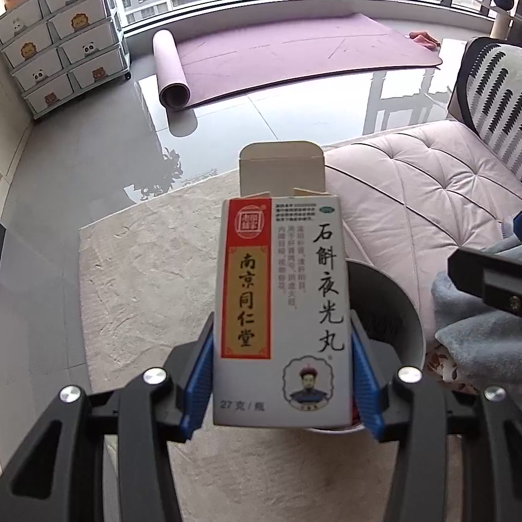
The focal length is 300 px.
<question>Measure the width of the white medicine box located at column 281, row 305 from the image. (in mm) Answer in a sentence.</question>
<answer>The width across the white medicine box located at column 281, row 305 works out to 47 millimeters.</answer>
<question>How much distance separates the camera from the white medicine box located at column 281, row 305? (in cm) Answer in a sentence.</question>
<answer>The camera sees the white medicine box located at column 281, row 305 at a depth of 10.2 centimeters.</answer>
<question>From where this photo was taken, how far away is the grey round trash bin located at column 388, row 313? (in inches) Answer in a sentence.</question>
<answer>The camera sees the grey round trash bin located at column 388, row 313 at a depth of 15.2 inches.</answer>
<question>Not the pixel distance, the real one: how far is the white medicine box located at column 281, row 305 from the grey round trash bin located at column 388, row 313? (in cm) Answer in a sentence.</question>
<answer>The white medicine box located at column 281, row 305 and the grey round trash bin located at column 388, row 313 sit about 32.6 centimeters from each other.</answer>
